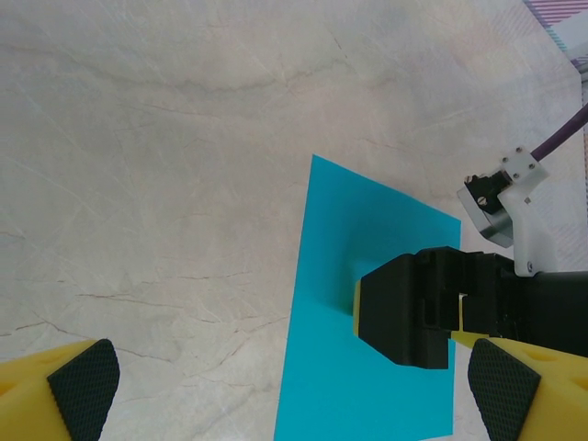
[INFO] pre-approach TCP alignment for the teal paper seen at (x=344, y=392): 3.7 cm to the right, 14.2 cm down
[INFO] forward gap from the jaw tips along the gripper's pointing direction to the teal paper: 10.2 cm
